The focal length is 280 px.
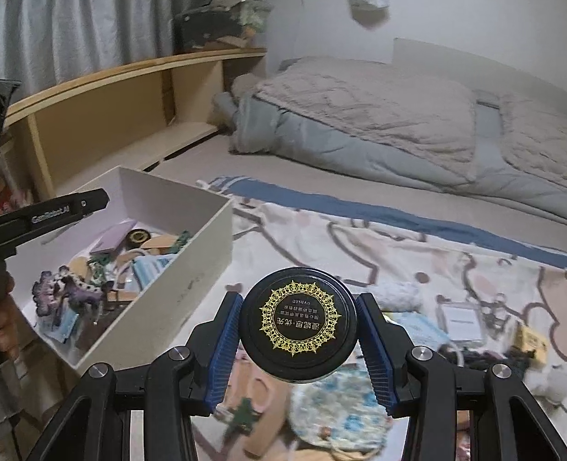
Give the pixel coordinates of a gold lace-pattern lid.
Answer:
(299, 327)

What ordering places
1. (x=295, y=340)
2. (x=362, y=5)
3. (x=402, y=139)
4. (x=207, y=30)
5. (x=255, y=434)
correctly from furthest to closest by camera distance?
(x=207, y=30) > (x=362, y=5) > (x=402, y=139) > (x=255, y=434) > (x=295, y=340)

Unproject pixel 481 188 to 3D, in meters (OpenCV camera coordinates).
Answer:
(0.540, -0.115, 0.633)

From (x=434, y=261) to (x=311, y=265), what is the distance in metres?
0.205

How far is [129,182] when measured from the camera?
1.510ft

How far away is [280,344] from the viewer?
97 millimetres

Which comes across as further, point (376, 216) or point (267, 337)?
point (376, 216)

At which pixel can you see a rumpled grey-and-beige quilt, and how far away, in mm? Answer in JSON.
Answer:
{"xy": [435, 128], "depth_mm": 666}

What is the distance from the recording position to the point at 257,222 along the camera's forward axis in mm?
514

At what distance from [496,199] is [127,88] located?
1218 millimetres

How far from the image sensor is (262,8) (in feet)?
2.821

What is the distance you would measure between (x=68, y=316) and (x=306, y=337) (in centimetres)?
35.2

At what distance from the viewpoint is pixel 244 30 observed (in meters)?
0.875

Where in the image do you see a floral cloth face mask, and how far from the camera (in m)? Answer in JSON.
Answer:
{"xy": [339, 412], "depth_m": 0.228}

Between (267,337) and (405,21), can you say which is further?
(405,21)

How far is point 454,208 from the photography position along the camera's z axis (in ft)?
2.002

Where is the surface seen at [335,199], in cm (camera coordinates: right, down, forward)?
(10.6, -6.4, 57.6)

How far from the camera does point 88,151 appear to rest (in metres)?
0.723

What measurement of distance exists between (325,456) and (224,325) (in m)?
0.206

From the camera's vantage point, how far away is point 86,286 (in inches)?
12.01

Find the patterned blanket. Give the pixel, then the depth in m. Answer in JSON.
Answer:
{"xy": [389, 251], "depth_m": 0.444}
